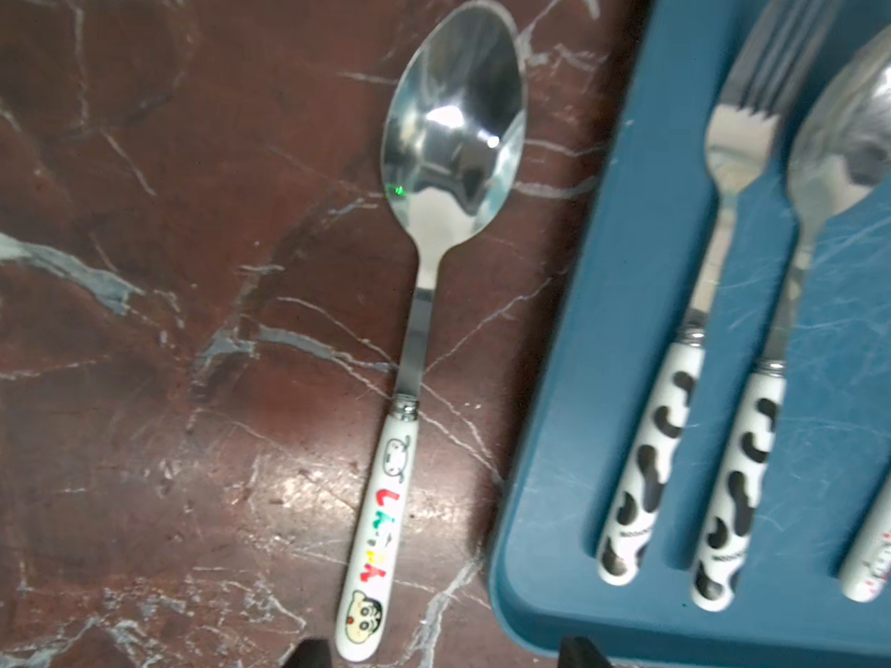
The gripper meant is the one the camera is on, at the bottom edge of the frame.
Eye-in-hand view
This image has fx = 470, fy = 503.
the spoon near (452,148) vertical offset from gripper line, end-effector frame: Up: 0.085 m.
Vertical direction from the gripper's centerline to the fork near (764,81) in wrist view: Up.
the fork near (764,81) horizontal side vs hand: Right.
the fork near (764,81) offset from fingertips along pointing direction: 0.096 m.
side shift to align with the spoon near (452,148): Right: 0.002 m.
